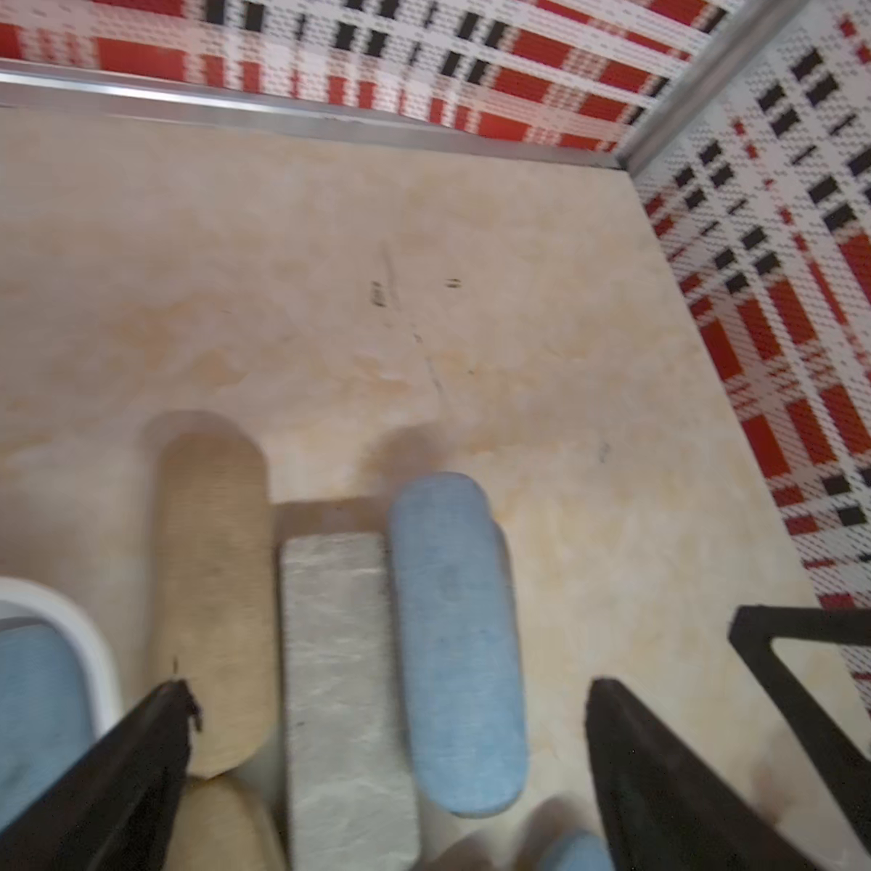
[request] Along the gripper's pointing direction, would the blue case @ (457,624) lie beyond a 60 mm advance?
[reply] yes
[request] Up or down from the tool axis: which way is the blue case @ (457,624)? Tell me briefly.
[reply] You'd move down.
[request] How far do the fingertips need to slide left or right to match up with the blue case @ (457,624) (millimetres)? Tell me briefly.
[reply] Around 39 mm right.
